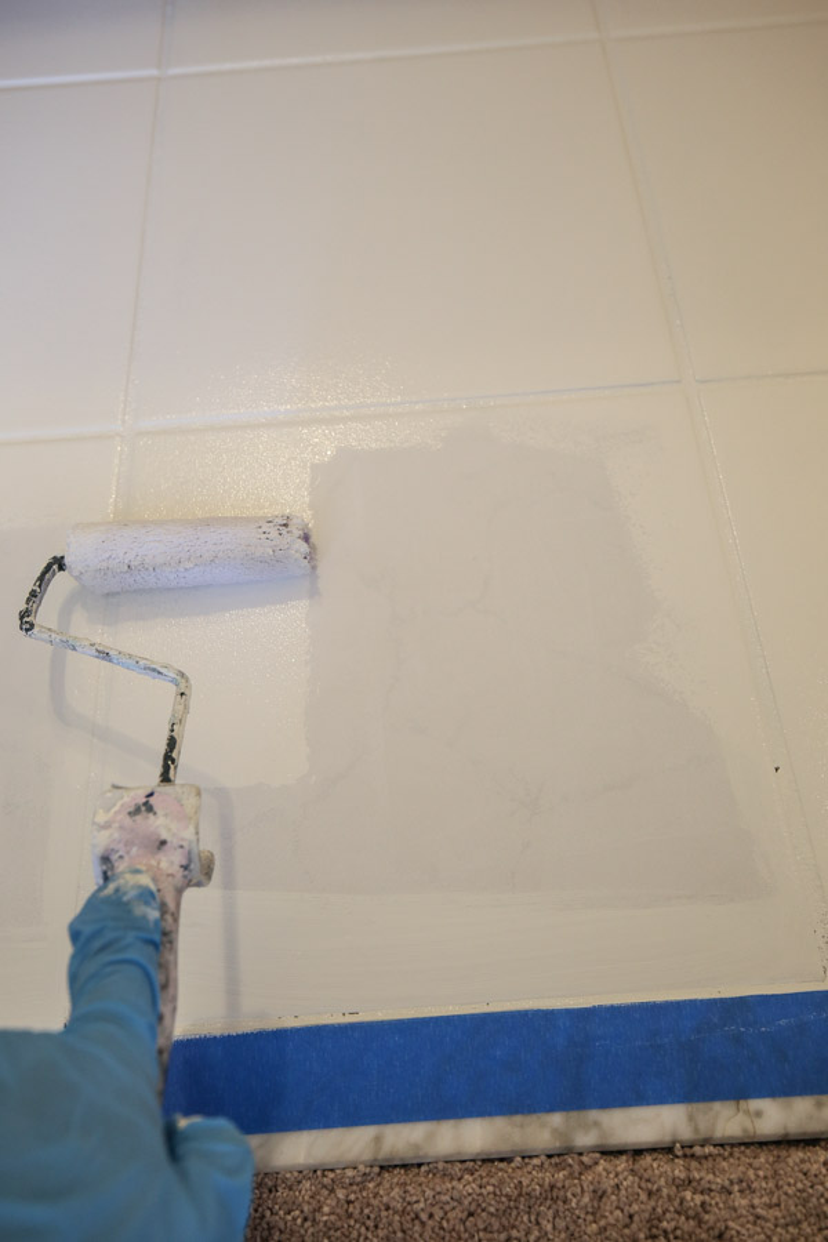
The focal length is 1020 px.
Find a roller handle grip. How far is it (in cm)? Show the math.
Position in the image: (167, 864)
Endpoints: (145, 787), (162, 1093)
Size in pixels = √((162 − 145)² + (1093 − 787)²) = 306 px
Physical size ≈ 13.4 cm
Depth = focal length × physical size ÷ size in pixels = 1020 × 13.4 ÷ 306 = 44.7 cm
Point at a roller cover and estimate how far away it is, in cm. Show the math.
Position in the image: (188, 552)
Endpoints: (66, 558), (312, 547)
Size in pixels = √((312 − 66)² + (558 − 547)²) = 246 px
Physical size ≈ 13.7 cm
Depth = focal length × physical size ÷ size in pixels = 1020 × 13.7 ÷ 246 = 56.8 cm
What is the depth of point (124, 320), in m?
0.684
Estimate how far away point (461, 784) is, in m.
0.543
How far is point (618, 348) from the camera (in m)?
0.659
